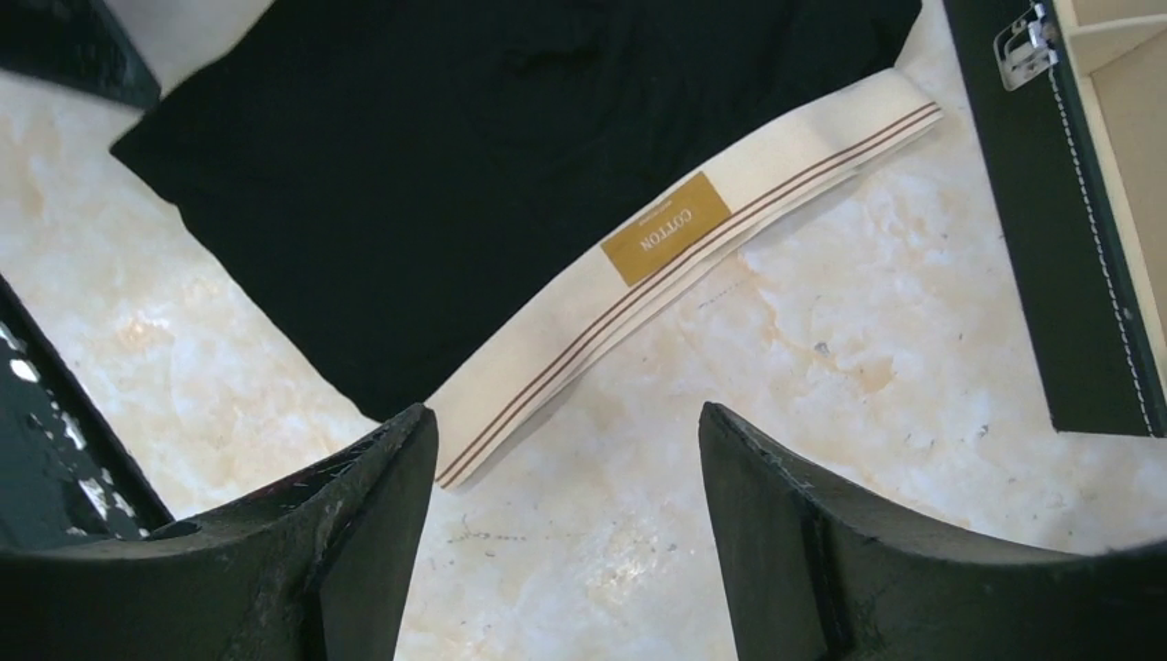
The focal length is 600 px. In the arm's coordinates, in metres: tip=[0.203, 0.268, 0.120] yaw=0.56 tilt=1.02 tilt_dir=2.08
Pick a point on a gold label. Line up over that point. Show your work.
Gold label: at (691, 212)
Spot straight below the gripper: (549, 420)
Error right in the picture ≈ 0.060 m
Error up in the picture ≈ 0.091 m
Picture right, in the arm's axes = (cos(yaw), sin(yaw)) = (cos(0.56), sin(0.56)) = (0.847, 0.531)
Picture up, in the arm's axes = (-sin(yaw), cos(yaw)) = (-0.531, 0.847)
Move = error right × picture right + error up × picture up = 0.060 × (0.847, 0.531) + 0.091 × (-0.531, 0.847) = (0.002, 0.109) m
Goal = tip + move = (0.203, 0.268) + (0.002, 0.109) = (0.205, 0.377) m
Length of the move = √(0.002² + 0.109²) = 0.109 m
Lined up to begin with (within 0.02 m)? 0.109 ≥ 0.02, so no
